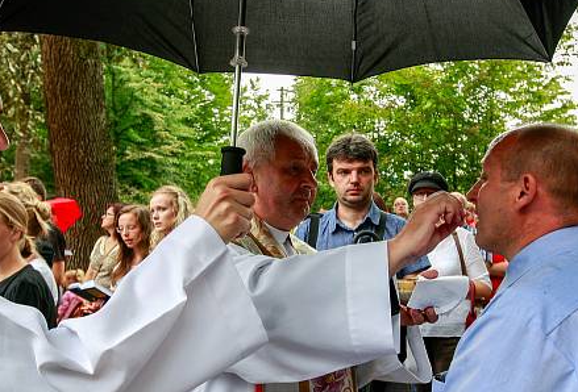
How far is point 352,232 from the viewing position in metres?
4.19

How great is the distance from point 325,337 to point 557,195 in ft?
2.56

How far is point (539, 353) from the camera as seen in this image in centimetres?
148

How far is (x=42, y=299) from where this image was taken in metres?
3.23

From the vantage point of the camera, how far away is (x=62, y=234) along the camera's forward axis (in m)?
7.03

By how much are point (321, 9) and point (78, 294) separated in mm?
3130

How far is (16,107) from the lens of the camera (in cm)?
875

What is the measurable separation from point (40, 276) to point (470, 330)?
2478mm

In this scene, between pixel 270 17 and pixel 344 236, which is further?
pixel 344 236

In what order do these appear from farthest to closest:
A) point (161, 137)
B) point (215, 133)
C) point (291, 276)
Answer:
point (215, 133) → point (161, 137) → point (291, 276)

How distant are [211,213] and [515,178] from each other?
97 centimetres

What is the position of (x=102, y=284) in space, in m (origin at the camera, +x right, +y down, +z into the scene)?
(-1.77, 0.85, 5.83)

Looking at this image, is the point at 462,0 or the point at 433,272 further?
the point at 433,272

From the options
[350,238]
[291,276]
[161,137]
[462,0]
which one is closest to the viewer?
[291,276]

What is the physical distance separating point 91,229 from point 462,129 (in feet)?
26.0

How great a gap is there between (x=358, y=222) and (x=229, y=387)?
2.35m

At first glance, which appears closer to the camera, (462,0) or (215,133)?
(462,0)

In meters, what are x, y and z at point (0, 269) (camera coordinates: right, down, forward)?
(-1.59, 0.41, 3.40)

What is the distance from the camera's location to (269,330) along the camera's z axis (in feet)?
5.56

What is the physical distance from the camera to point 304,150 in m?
2.37

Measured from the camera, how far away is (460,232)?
4564 millimetres

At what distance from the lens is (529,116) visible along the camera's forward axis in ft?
43.2

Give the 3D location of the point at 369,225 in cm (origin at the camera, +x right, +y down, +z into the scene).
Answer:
(55, 21, 422)
